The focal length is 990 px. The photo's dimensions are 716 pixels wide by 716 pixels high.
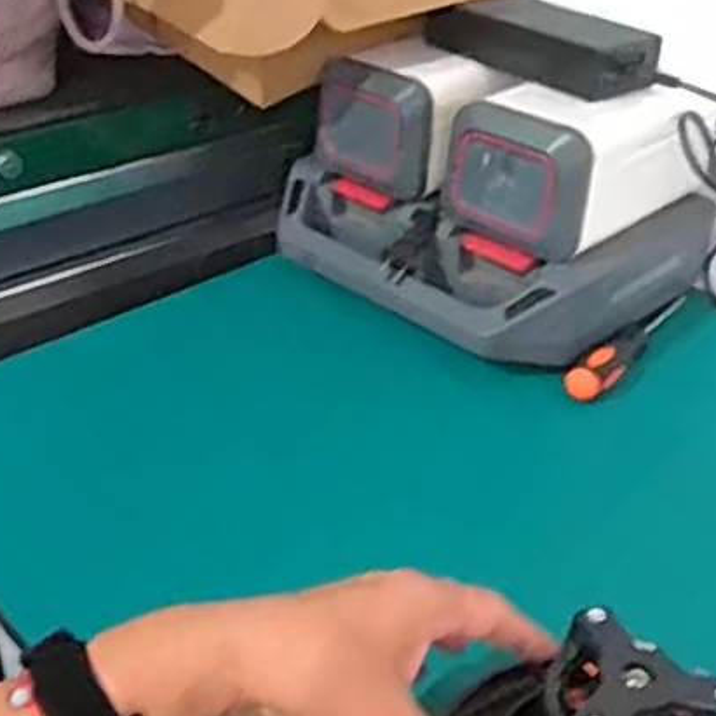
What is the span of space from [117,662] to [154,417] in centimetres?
40.8

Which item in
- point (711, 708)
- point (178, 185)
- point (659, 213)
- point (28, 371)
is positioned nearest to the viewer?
point (711, 708)

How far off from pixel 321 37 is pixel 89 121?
0.625 ft

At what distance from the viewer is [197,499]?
0.740m

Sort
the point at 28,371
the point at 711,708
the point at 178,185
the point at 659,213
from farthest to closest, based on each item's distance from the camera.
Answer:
the point at 178,185 > the point at 659,213 > the point at 28,371 > the point at 711,708

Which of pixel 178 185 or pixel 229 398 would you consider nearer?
pixel 229 398

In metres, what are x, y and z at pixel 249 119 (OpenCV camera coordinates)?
(-0.095, -0.209, 0.860)

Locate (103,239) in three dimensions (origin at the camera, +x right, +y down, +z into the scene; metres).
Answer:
(-0.213, -0.099, 0.815)

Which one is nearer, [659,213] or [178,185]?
[659,213]

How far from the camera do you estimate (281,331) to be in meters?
0.734

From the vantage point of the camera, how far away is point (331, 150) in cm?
79.4

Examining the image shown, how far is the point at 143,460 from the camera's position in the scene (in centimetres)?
72.8

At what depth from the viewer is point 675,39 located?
161.1 centimetres

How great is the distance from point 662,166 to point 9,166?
1.548 feet

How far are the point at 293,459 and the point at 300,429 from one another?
23 mm

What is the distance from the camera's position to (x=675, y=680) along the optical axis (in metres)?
0.356

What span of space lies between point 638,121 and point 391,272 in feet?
0.652

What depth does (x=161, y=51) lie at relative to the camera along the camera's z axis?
847mm

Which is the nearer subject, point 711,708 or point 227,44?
point 711,708

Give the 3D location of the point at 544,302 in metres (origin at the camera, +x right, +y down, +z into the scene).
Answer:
(0.127, -0.038, 0.684)

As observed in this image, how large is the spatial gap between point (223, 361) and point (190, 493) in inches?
4.09

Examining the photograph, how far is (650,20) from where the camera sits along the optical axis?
1.593 metres

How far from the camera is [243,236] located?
35.67 inches
